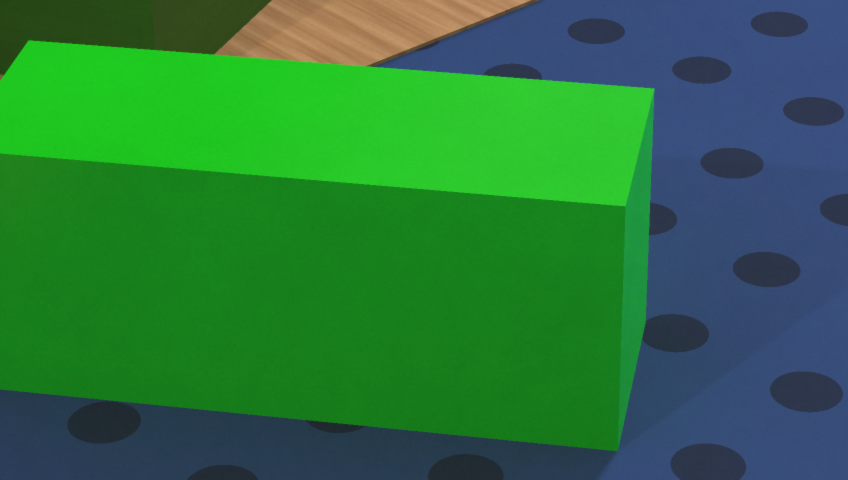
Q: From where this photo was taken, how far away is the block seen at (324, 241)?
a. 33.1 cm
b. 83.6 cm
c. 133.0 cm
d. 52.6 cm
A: d.
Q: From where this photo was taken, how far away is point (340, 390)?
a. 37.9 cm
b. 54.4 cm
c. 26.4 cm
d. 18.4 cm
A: b.
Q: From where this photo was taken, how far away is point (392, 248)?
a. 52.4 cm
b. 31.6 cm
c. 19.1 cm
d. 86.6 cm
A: a.
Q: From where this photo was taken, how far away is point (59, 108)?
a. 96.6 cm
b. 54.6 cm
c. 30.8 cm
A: b.
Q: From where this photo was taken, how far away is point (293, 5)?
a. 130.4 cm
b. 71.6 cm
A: b.
